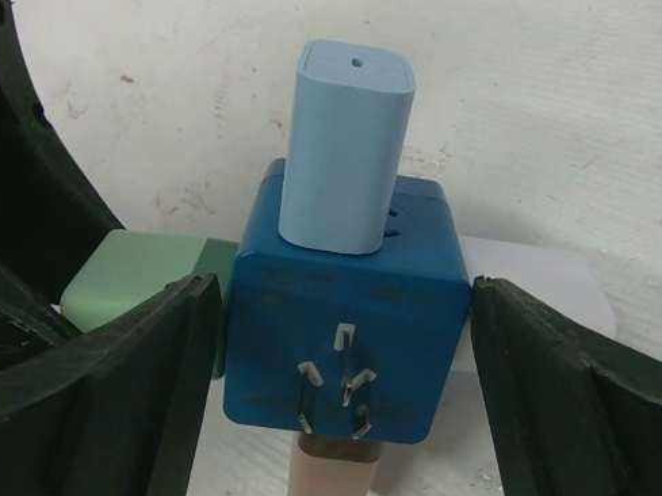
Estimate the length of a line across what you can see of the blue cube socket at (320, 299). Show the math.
Real span ≈ 5.6 cm
Edges: (233, 287), (463, 320)
Span in the image = √((463 - 233)² + (320 - 287)²) = 232 px
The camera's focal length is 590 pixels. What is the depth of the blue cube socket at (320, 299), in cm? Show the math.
Distance from the camera = focal length · real span / span in the image = 590 · 5.6 / 232 = 14.2 cm
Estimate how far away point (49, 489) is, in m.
0.07
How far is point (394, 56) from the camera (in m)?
0.14
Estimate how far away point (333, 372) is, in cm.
15.0
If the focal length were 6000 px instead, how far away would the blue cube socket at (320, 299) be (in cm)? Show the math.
Distance from the camera = focal length · real span / span in the image = 6000 · 5.6 / 232 = 144.8 cm
